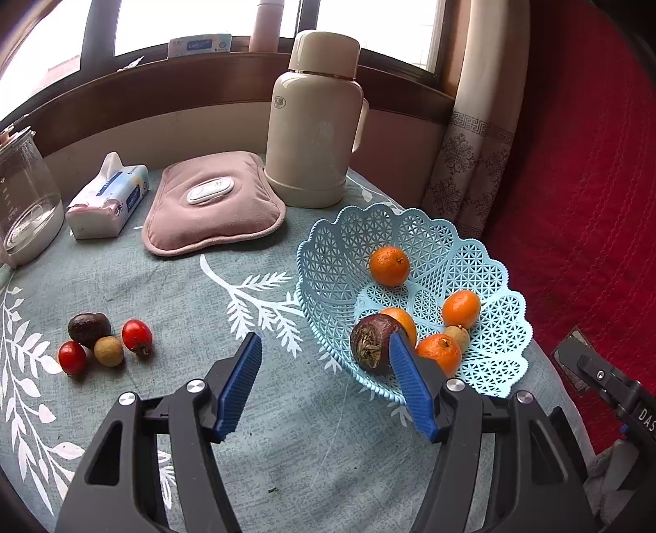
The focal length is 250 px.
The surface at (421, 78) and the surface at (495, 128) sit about 31 cm from each other.
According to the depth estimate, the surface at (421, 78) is 65 cm from the camera.
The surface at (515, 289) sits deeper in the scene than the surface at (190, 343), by 62 cm.
